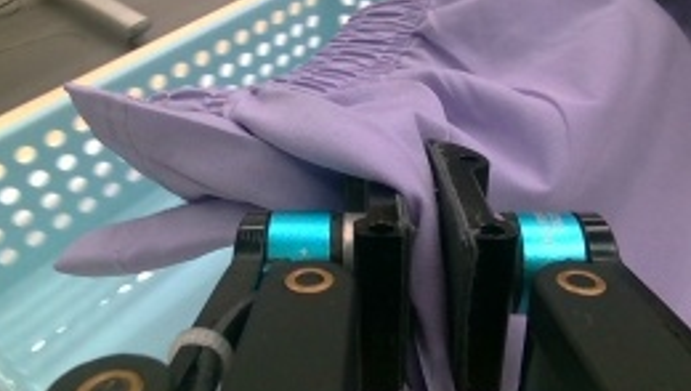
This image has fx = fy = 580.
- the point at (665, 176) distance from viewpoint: 6.1 inches
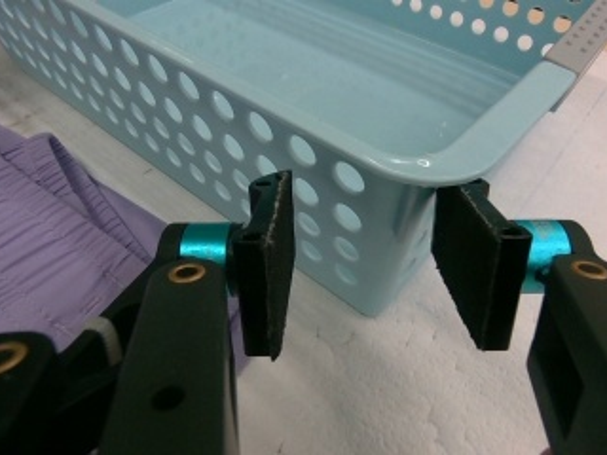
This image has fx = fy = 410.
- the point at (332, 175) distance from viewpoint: 3.8 inches
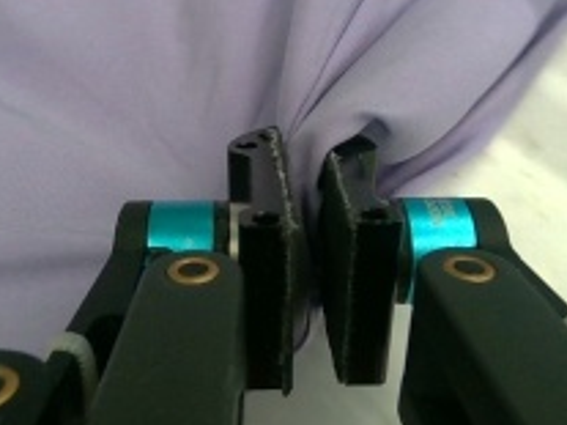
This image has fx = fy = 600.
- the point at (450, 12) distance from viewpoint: 4.7 inches
